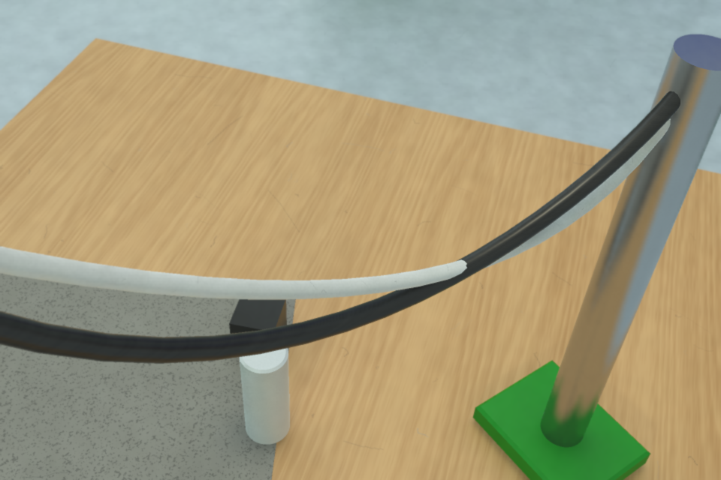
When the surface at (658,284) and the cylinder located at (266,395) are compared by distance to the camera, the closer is the cylinder located at (266,395).
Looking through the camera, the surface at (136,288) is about 210 mm away.
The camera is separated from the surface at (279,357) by 457 mm.
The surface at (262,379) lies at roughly 455 mm from the camera.
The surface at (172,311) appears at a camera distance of 572 mm.
